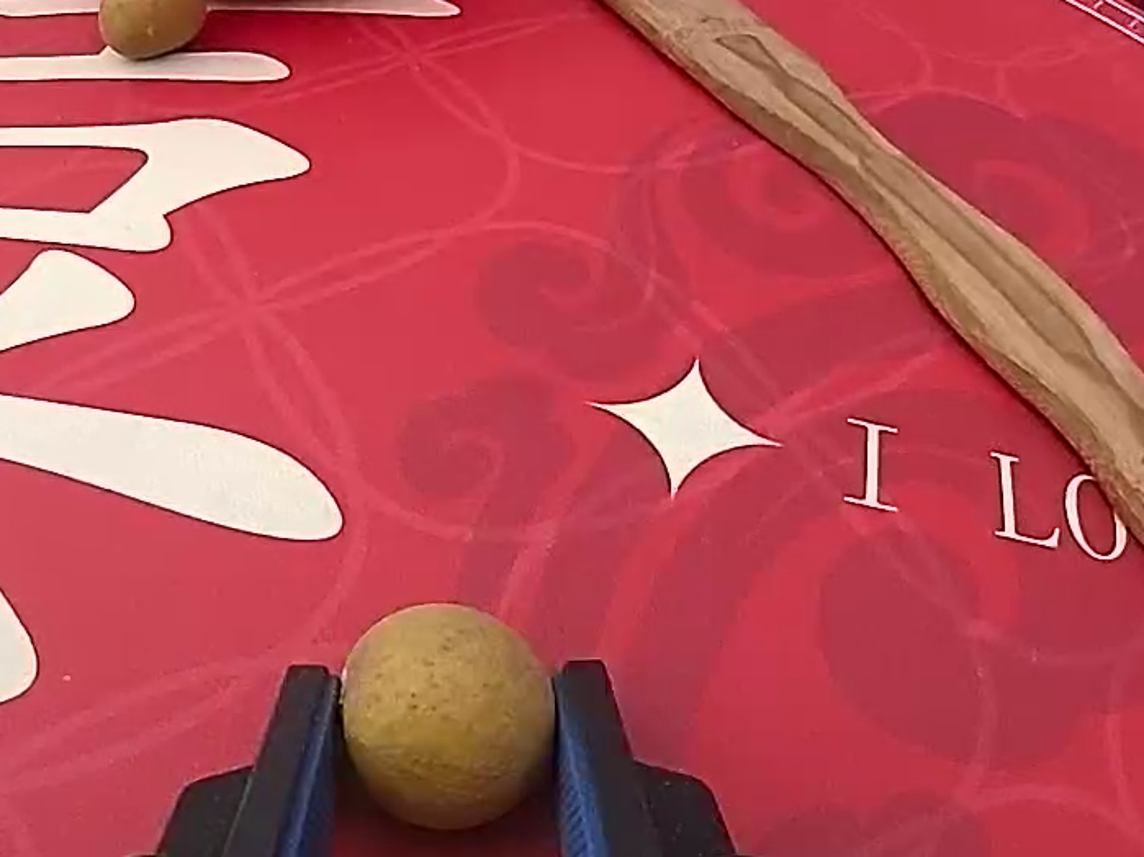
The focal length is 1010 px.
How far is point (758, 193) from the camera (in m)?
0.20
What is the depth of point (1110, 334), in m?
0.17
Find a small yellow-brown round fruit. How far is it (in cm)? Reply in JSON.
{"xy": [450, 700], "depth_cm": 10.6}
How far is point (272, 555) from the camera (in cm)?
14.8
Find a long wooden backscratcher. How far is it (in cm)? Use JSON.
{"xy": [732, 43], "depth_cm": 22.9}
